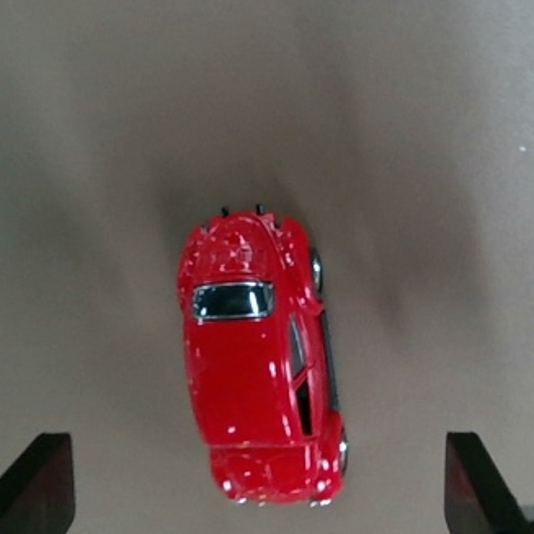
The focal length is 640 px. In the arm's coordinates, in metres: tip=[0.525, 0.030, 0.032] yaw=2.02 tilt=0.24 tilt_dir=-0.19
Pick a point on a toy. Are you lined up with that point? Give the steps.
Toy: at (260, 378)
Where the gripper would land: (268, 422)
Error right in the picture ≈ -0.002 m
Error up in the picture ≈ 0.013 m
Picture right, in the arm's axes = (cos(yaw), sin(yaw)) = (cos(2.02), sin(2.02)) = (-0.434, 0.901)
Picture up, in the arm's axes = (-sin(yaw), cos(yaw)) = (-0.901, -0.434)
Move = error right * picture right + error up * picture up = -0.002 * (-0.434, 0.901) + 0.013 * (-0.901, -0.434) = (-0.011, -0.007) m
New position = tip + move = (0.525, 0.030) + (-0.011, -0.007) = (0.514, 0.023) m
Length of the move = sqrt((-0.011)^2 + (-0.007)^2) = 0.013 m
Lined up (within 0.02 m)? 0.013 < 0.02, so yes
